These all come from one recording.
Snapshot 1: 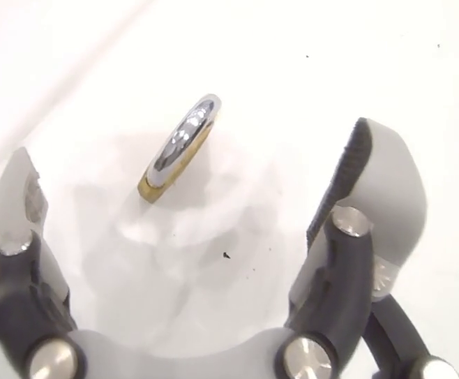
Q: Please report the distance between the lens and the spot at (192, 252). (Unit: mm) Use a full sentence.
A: Seen from the camera, the spot at (192, 252) lies at a depth of 167mm.
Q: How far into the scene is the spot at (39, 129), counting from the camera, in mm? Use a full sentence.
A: Relative to the camera, the spot at (39, 129) sits at a depth of 154mm.
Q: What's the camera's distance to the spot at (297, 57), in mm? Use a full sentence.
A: The image puts the spot at (297, 57) at a depth of 190mm.
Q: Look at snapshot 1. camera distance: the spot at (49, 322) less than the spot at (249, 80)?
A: yes
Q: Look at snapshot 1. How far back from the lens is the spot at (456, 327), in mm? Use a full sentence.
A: The spot at (456, 327) is at a depth of 194mm.
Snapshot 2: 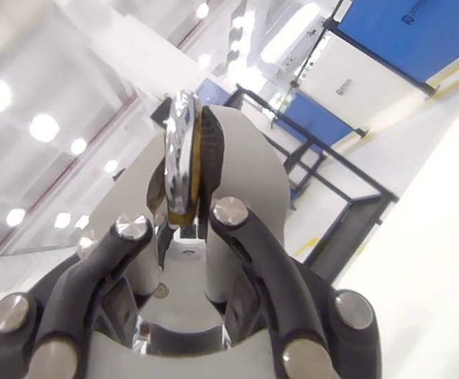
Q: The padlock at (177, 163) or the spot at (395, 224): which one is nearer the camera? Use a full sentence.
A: Comparing the padlock at (177, 163) with the spot at (395, 224), the nearer to the camera is the padlock at (177, 163).
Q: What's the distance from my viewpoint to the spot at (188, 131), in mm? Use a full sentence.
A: The spot at (188, 131) is at a depth of 113mm.
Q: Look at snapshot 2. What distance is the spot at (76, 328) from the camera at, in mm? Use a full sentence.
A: The spot at (76, 328) appears at a camera distance of 66mm.
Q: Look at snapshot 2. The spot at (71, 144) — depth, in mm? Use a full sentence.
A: The spot at (71, 144) appears at a camera distance of 4959mm.
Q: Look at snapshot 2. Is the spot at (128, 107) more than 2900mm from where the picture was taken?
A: yes
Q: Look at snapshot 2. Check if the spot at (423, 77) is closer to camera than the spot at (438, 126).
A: no
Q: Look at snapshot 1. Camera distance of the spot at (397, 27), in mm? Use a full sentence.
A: Looking through the camera, the spot at (397, 27) is about 207mm away.
